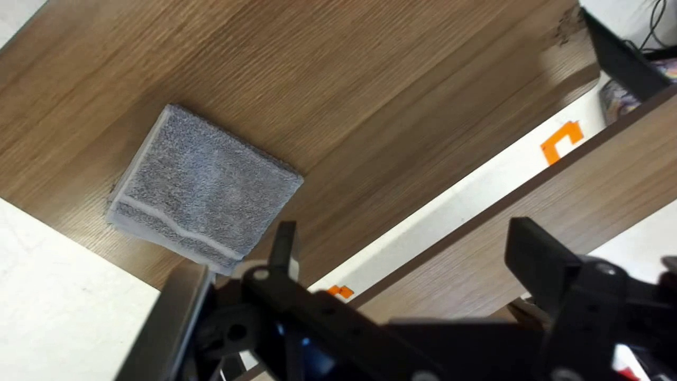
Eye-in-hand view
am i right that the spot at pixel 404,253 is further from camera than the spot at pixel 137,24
yes
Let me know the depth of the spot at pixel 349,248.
roughly 547 mm
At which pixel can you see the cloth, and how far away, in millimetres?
206,180, 431 mm
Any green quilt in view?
no
